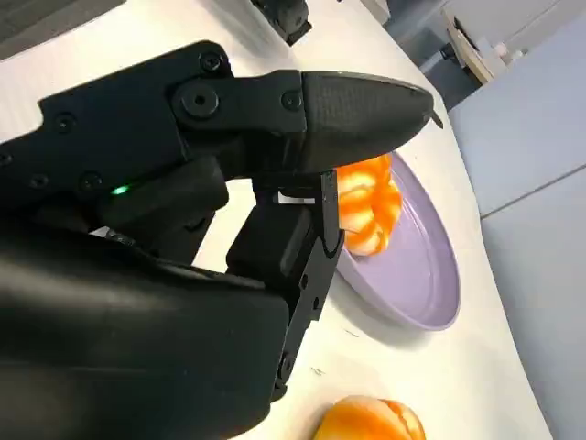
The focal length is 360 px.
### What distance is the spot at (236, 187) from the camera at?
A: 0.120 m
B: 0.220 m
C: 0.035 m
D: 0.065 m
B: 0.220 m

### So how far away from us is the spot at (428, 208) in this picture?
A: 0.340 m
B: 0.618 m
A: 0.340 m

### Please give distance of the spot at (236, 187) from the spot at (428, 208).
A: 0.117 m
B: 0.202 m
B: 0.202 m

